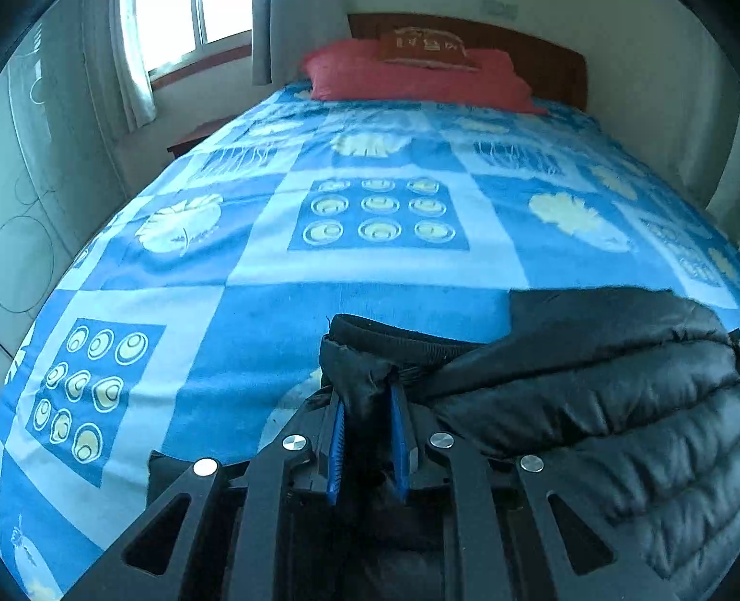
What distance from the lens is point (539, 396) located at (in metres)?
0.121

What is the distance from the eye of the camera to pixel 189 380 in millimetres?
157

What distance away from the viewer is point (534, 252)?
0.777 ft

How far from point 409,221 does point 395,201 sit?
0.040 meters

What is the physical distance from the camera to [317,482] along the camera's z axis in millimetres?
61

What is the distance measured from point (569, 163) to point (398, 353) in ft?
1.818

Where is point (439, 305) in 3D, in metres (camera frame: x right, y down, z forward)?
(0.047, 0.003, 0.196)

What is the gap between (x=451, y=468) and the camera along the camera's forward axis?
2.42 inches

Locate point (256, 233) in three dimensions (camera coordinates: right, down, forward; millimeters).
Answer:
(-109, -65, 262)

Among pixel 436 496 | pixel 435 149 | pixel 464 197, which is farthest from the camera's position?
pixel 435 149

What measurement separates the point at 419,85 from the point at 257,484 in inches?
39.21

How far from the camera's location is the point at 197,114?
112.6cm

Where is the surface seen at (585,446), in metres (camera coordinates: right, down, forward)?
(0.115, 0.076, 0.110)

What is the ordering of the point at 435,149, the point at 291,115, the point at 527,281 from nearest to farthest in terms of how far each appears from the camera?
the point at 527,281 < the point at 435,149 < the point at 291,115

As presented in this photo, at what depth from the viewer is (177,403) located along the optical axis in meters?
0.145

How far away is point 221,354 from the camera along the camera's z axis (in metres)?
0.171

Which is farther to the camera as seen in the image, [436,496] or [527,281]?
[527,281]

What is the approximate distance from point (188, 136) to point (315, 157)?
1163mm

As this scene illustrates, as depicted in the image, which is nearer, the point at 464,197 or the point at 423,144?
the point at 464,197

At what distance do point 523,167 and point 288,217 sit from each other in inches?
13.90

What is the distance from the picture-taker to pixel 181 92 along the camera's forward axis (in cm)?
102.0

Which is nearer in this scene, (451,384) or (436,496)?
(436,496)

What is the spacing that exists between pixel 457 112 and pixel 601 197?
45.6cm
